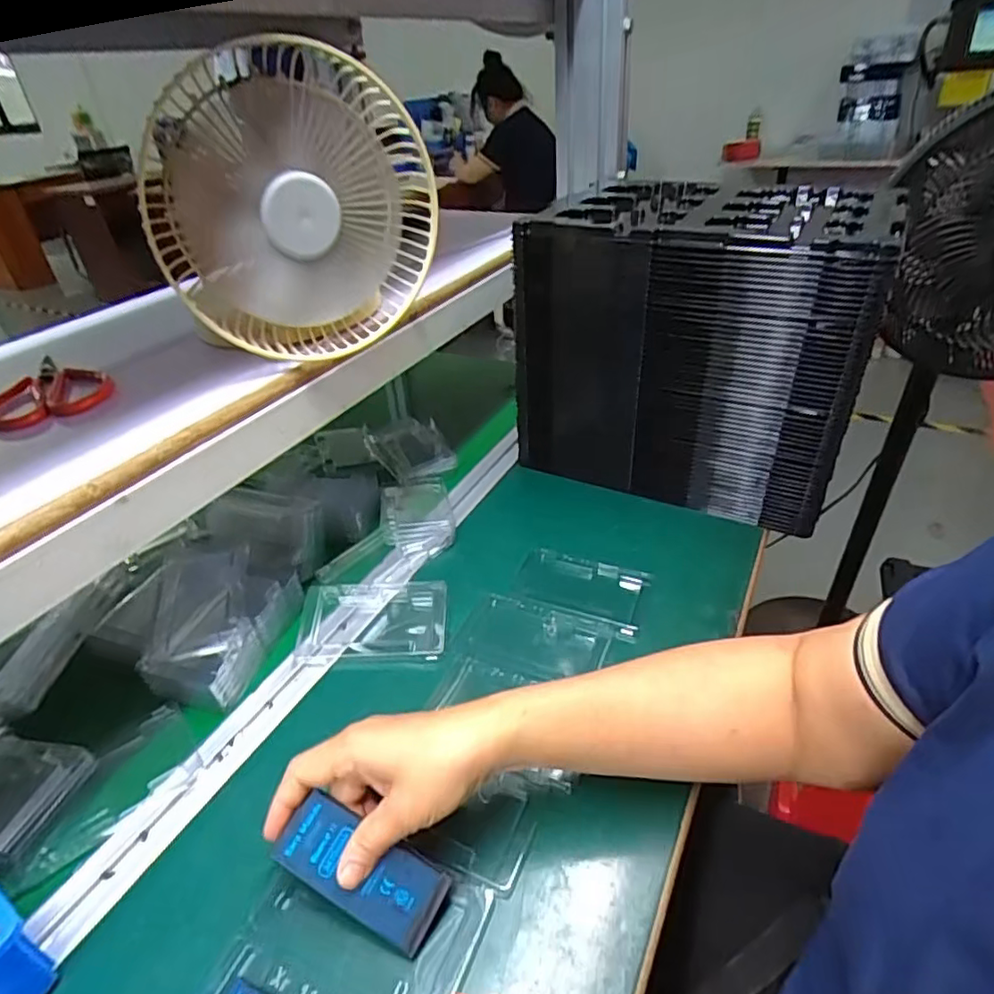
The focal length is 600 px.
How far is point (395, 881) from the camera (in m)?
0.35
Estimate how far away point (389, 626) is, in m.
0.53
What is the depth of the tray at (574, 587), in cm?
56.9
